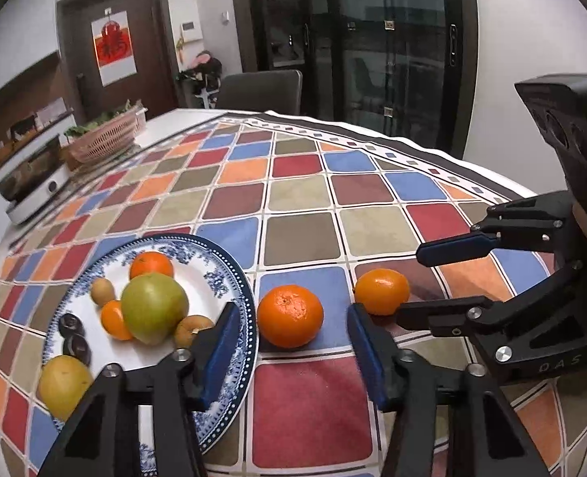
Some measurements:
depth reading for the smaller orange at <382, 291>	0.15 m.
farthest of the blue-and-white plate at <231, 271> and the big green fruit at <154, 308>	The blue-and-white plate.
sensor-to-surface at <402, 253> distance	0.20 m.
farther of the surface at <98, 206> and the surface at <203, 445>	The surface at <98, 206>.
lens-to-bigger orange at <290, 316> distance	0.13 m.
